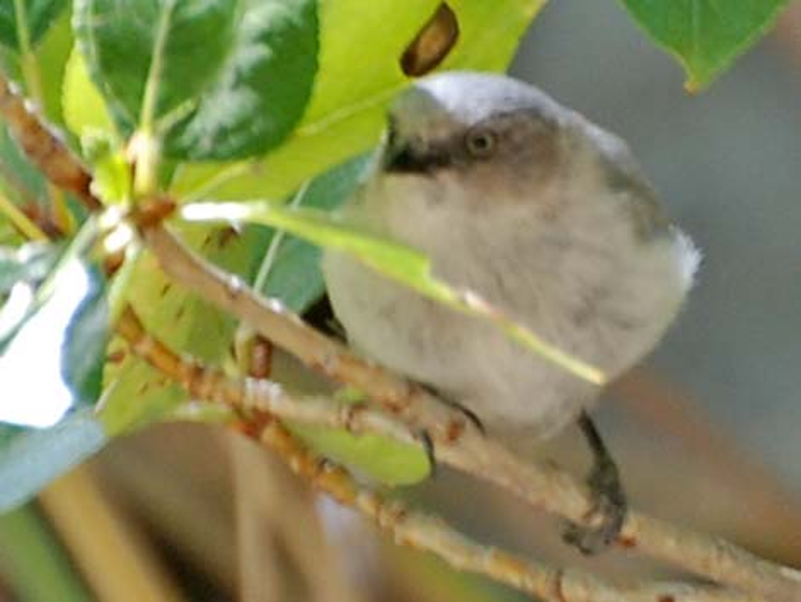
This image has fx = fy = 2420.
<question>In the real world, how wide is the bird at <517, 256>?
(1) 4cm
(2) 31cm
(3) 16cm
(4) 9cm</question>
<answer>1</answer>
